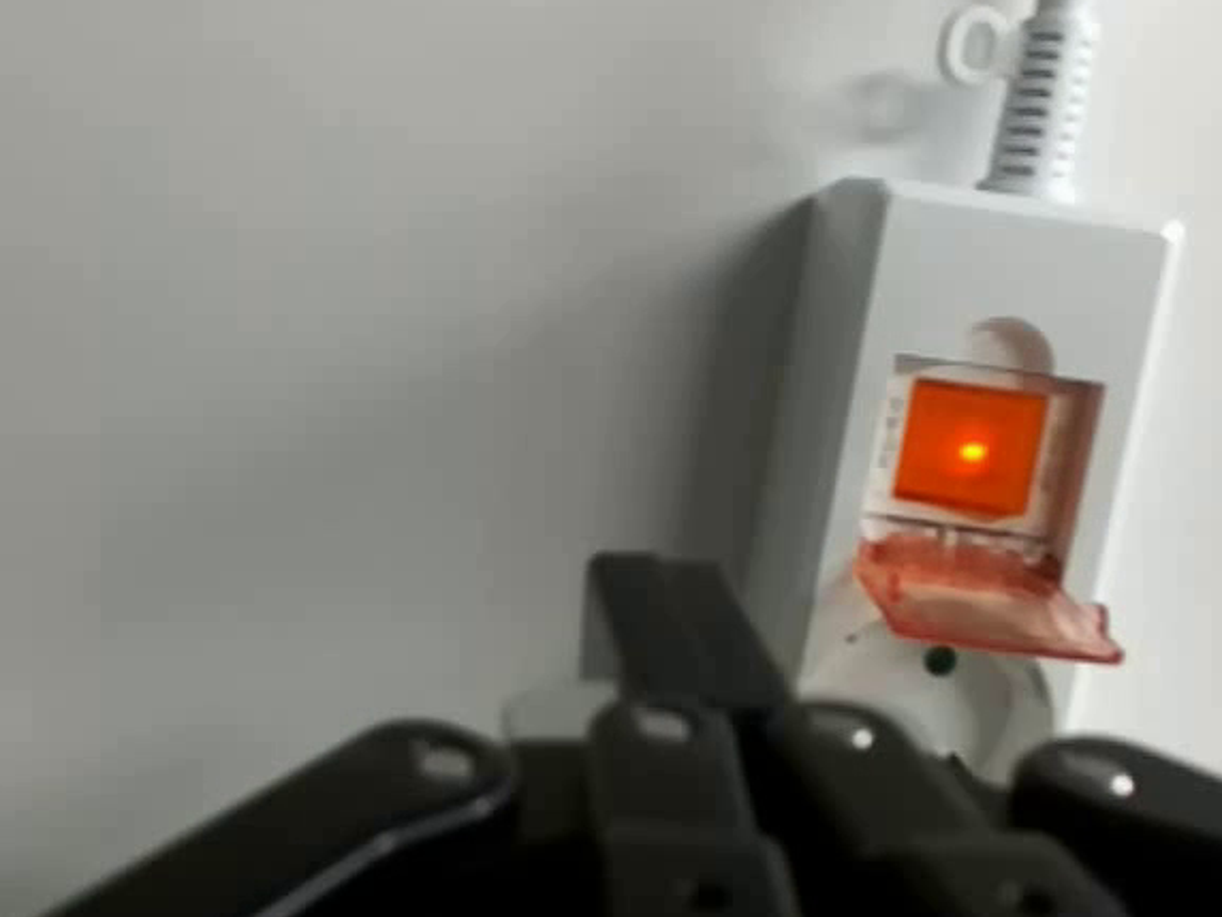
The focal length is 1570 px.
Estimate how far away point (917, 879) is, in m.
0.101
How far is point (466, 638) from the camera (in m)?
0.295
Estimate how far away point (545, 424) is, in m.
0.288
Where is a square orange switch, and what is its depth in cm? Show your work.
Position in the image: (977, 428)
Edge pixels: (903, 435), (1037, 460)
Size in pixels = sqrt((1037 - 903)**2 + (460 - 435)**2) = 136 px
Actual size ~ 2.2 cm
Distance from the camera = focal length * actual size / size in pixels = 1570 * 2.2 / 136 = 25.4 cm
